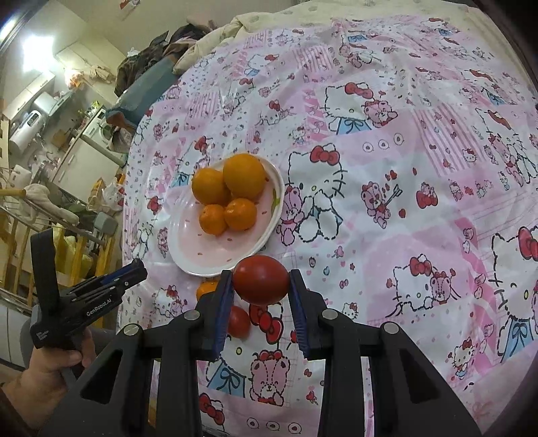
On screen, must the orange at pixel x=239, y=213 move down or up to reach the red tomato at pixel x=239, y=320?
down
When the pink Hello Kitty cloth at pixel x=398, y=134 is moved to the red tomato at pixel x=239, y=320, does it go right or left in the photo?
left
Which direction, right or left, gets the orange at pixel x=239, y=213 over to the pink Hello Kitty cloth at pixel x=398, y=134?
right
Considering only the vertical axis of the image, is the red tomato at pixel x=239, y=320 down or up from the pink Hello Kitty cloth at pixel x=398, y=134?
down
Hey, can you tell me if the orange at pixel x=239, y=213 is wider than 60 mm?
no
